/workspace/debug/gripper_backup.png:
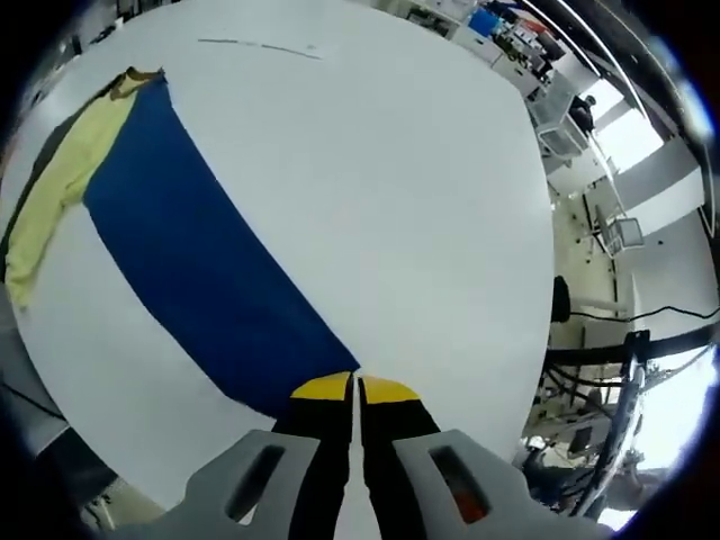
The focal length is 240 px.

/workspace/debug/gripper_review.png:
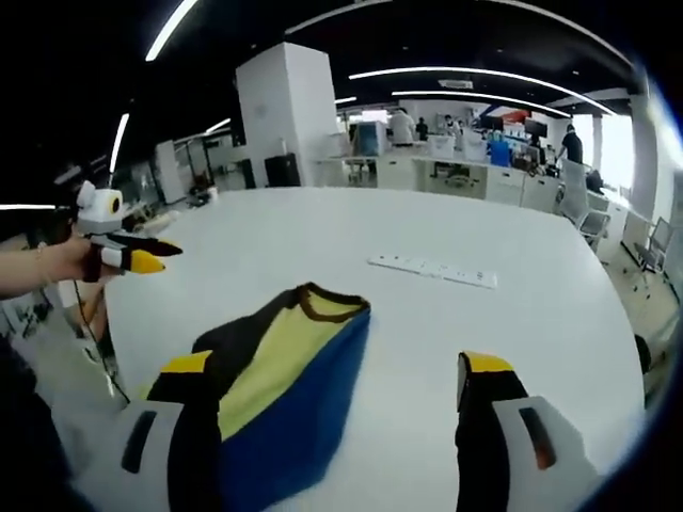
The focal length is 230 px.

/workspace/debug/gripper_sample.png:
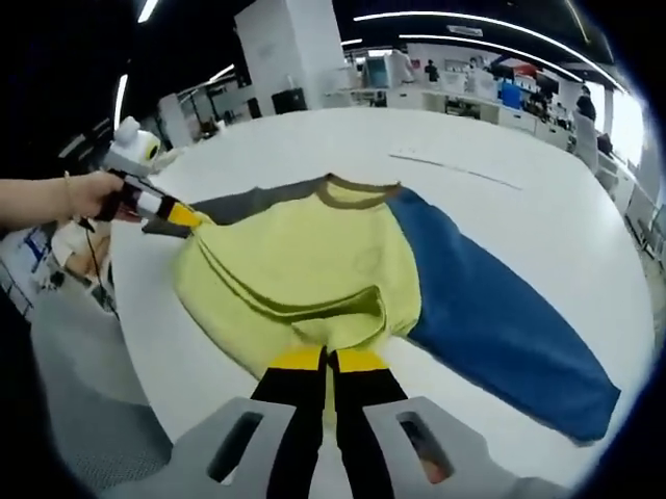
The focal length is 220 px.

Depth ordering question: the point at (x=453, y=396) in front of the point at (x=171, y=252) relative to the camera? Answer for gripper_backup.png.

no

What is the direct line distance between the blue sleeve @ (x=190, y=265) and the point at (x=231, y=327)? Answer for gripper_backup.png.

2.2 in

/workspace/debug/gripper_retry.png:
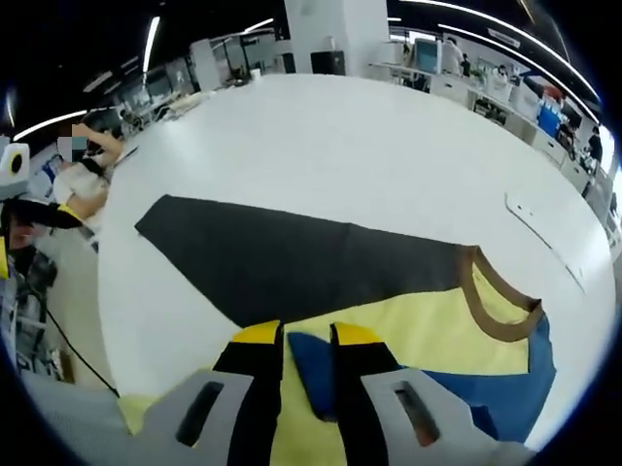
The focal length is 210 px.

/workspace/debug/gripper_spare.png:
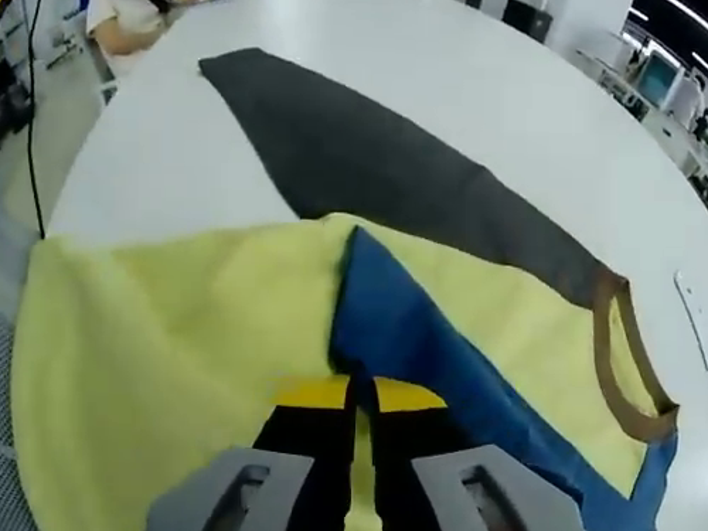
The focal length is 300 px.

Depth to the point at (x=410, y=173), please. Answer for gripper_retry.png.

10.4 in

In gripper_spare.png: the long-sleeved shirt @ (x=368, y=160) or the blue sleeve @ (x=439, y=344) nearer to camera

the blue sleeve

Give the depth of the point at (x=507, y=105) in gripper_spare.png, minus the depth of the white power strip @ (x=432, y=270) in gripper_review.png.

-6.7 in

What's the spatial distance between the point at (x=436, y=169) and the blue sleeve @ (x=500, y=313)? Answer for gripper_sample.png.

11.3 in

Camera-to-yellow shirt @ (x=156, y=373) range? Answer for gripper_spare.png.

4.2 in

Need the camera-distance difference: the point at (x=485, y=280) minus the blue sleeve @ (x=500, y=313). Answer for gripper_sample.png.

1.1 in

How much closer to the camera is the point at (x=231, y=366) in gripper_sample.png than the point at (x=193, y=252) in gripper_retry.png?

2.1 in

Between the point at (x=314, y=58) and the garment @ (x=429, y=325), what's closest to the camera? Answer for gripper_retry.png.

the garment @ (x=429, y=325)

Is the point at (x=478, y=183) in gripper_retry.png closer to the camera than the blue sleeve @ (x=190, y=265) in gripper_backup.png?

no

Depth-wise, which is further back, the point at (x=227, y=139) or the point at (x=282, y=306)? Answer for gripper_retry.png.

the point at (x=227, y=139)

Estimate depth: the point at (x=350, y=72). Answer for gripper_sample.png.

74.5 in

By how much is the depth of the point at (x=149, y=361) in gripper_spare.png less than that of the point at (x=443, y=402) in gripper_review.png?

4.3 in

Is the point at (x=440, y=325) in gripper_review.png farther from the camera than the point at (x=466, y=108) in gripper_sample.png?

no

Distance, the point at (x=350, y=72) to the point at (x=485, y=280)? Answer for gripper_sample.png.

105.4 in

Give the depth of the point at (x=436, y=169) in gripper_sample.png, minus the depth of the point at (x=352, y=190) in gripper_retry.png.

3.8 in

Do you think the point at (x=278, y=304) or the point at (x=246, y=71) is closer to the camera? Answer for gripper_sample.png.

the point at (x=278, y=304)

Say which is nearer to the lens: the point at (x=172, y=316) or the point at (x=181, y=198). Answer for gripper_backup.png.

the point at (x=172, y=316)

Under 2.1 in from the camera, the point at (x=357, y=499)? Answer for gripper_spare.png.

no

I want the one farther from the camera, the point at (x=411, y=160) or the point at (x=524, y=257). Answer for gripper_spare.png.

the point at (x=411, y=160)

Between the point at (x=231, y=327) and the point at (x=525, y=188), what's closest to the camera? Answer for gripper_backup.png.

the point at (x=231, y=327)

